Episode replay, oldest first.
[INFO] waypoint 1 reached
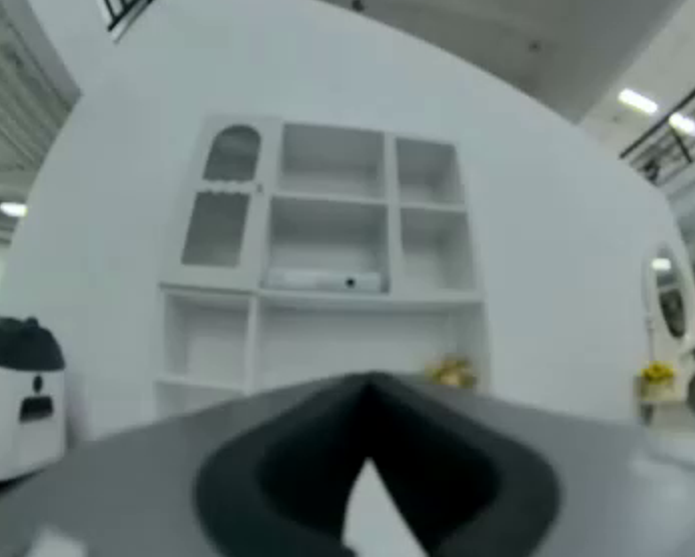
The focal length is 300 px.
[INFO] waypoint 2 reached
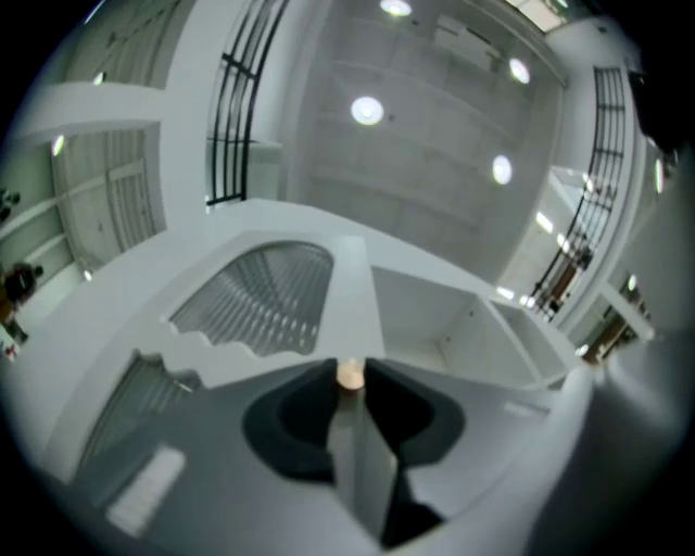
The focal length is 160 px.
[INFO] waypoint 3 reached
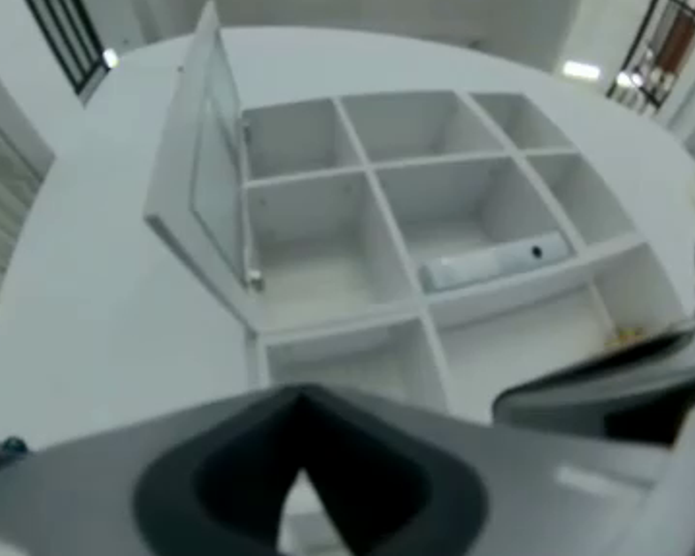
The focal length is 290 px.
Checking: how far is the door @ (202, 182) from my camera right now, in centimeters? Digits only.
29.0
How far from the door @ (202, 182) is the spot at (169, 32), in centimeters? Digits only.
406.1
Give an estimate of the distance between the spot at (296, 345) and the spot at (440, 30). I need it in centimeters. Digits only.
595.4
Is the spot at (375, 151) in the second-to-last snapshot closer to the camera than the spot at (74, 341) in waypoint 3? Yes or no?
no
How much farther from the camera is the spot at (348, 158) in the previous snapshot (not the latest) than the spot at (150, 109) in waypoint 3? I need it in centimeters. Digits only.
213.5
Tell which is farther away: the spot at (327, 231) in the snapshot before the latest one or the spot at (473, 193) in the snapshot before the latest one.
spot at (473, 193) in the snapshot before the latest one
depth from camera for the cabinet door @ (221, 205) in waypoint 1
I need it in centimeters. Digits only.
88.3
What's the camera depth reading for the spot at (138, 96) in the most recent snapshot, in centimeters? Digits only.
115.9
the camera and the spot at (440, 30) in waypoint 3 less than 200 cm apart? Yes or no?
no
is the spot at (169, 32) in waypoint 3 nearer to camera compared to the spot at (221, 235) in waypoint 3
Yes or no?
no
